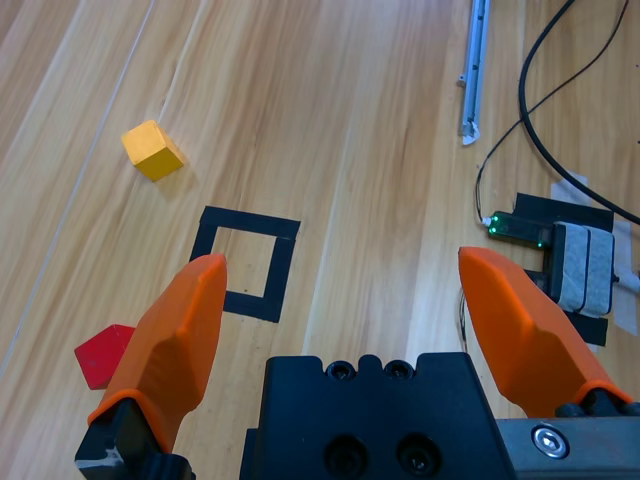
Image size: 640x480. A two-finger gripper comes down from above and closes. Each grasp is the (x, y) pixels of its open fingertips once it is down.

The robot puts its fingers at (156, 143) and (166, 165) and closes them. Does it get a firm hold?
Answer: No

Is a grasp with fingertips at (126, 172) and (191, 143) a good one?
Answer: Yes

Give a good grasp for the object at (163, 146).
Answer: [[132, 169], [184, 141]]

